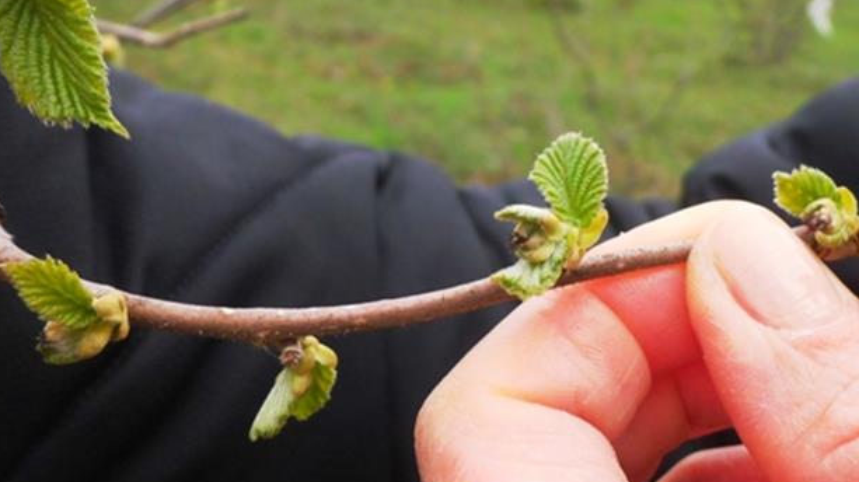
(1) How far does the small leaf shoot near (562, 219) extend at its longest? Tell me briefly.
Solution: It measures roughly 0.9 inches.
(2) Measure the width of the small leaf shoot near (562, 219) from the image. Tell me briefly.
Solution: Around 0.5 inches, I'd say.
